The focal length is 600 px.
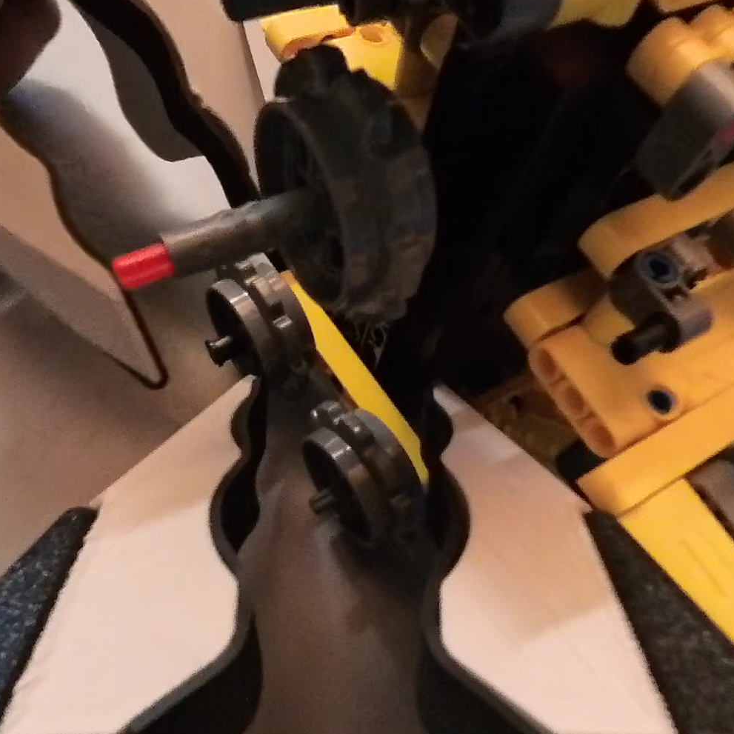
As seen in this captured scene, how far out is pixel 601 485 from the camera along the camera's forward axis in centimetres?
9.4

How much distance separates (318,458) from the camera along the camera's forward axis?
5.42 inches

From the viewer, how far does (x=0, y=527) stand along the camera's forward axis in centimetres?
15.1

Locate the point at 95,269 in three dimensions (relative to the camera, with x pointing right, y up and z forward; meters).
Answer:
(-0.060, 0.020, 0.134)

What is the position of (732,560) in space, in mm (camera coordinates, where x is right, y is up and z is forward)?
(56, -31, 91)

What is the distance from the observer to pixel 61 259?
0.131 meters

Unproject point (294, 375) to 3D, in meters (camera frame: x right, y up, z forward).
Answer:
(-0.019, -0.004, 0.153)

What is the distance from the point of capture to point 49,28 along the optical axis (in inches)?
7.40

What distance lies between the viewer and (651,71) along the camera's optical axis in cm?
8.1

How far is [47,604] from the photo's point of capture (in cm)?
7.3

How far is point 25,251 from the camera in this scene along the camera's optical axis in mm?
128

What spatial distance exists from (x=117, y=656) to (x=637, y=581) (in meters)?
0.068

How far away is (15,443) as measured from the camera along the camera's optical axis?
0.534 feet
